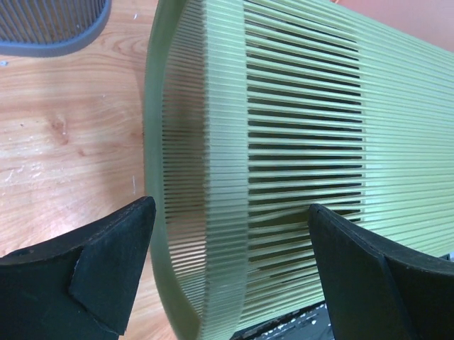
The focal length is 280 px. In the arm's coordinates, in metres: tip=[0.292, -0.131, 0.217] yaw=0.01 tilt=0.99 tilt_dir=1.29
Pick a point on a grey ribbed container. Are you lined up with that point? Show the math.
Grey ribbed container: at (37, 27)
Spot straight below the gripper: (229, 206)
Error right in the image ≈ -0.129 m
Error up in the image ≈ 0.147 m
Image right, in the arm's axes = (cos(yaw), sin(yaw)) = (cos(0.01), sin(0.01)) = (1.000, 0.010)
Image up, in the arm's axes = (-sin(yaw), cos(yaw)) = (-0.010, 1.000)
Move = error right × image right + error up × image up = -0.129 × (1.000, 0.010) + 0.147 × (-0.010, 1.000) = (-0.130, 0.146) m
Target = tip + move = (0.292, -0.131) + (-0.130, 0.146) = (0.162, 0.015) m
Length of the move = √((-0.130)² + 0.146²) = 0.195 m
Lined up (within 0.02 m)? 0.195 ≥ 0.02, so no
